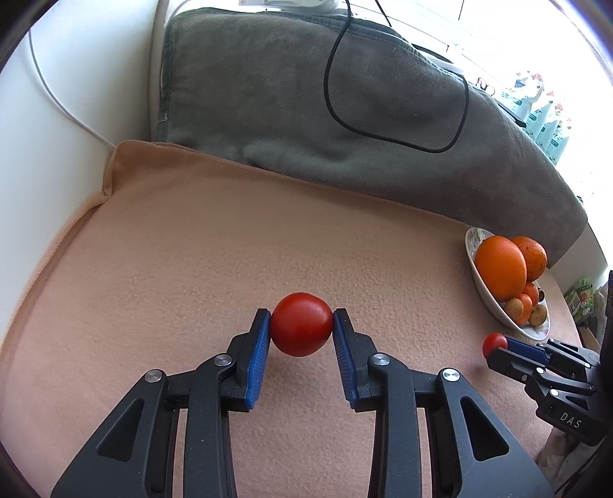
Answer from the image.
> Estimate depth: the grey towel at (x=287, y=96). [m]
0.198m
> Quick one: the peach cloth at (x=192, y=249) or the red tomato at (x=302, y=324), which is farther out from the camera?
the peach cloth
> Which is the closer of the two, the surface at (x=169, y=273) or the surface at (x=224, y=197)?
the surface at (x=169, y=273)
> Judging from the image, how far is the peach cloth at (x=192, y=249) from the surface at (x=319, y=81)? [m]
0.189m
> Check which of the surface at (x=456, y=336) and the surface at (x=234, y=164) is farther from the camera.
the surface at (x=234, y=164)
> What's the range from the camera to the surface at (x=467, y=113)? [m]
0.179m
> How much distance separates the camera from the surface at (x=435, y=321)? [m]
0.173m
